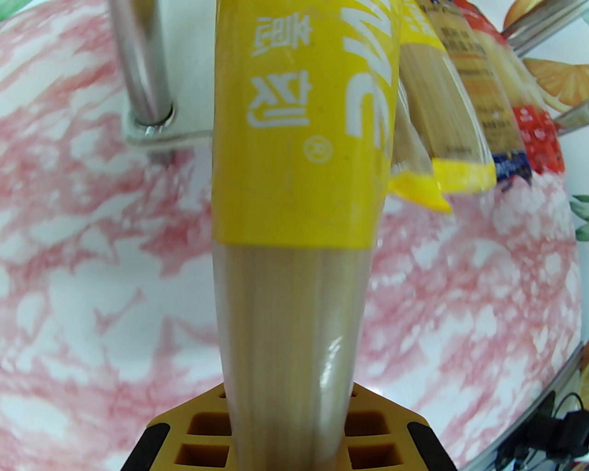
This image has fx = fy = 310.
Roughly how far is pixel <41, 237> from pixel <84, 44> in the actual scene? (Unit: cm) No need to be exact. Spell it out.
=> twenty centimetres
What is the depth value of pixel <211, 399>? (Unit: cm) No need to be exact. Spell it out.
=> seven centimetres
How much distance separates the camera from pixel <419, 274>? (Unit: cm) No need to be exact. Spell it out.
=> twenty-seven centimetres
depth of pixel <431, 256>
(Unit: cm) No need to be exact. Spell it out.
=> twenty-eight centimetres
